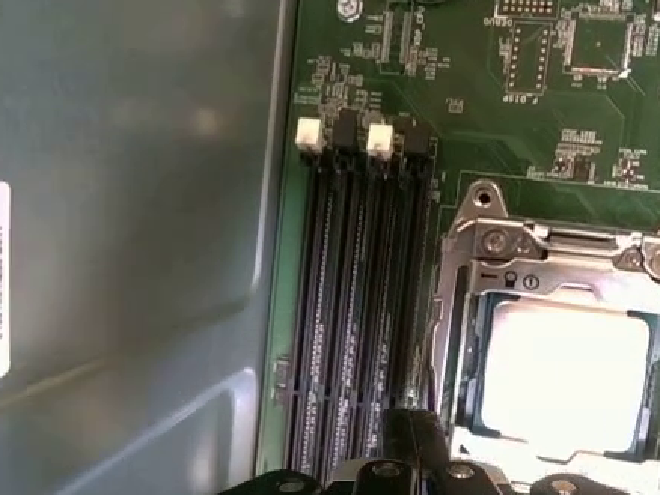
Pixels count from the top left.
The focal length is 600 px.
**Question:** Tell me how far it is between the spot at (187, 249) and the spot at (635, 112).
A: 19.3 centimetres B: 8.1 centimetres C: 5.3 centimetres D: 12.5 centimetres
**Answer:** D

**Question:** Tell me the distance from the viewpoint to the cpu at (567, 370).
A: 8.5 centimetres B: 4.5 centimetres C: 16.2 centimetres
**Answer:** C

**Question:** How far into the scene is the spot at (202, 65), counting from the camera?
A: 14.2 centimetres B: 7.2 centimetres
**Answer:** A

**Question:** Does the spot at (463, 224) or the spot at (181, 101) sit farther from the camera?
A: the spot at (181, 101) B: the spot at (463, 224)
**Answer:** B

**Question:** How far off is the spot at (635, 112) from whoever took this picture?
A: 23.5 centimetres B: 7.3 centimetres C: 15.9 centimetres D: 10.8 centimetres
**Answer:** C

